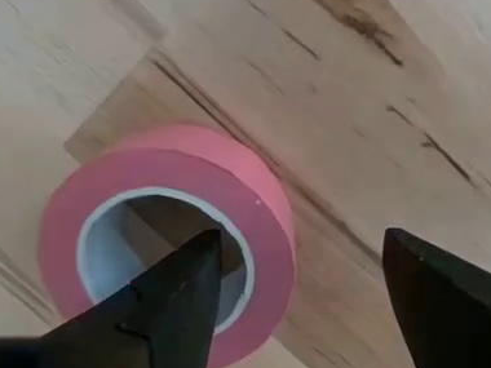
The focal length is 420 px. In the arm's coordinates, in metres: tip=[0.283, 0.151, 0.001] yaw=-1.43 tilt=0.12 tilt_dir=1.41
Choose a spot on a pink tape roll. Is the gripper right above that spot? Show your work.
Pink tape roll: at (181, 162)
Going straight down, the gripper lands at: (309, 227)
Error right in the picture ≈ -0.029 m
Error up in the picture ≈ 0.024 m
Picture right, in the arm's axes = (cos(yaw), sin(yaw)) = (cos(-1.43), sin(-1.43)) = (0.140, -0.990)
Picture up, in the arm's axes = (-sin(yaw), cos(yaw)) = (0.990, 0.140)
Move = error right × picture right + error up × picture up = -0.029 × (0.140, -0.990) + 0.024 × (0.990, 0.140) = (0.020, 0.032) m
Target = tip + move = (0.283, 0.151) + (0.020, 0.032) = (0.303, 0.183) m
Length of the move = √(0.020² + 0.032²) = 0.038 m
Lined up (within 0.02 m)? 0.038 ≥ 0.02, so no
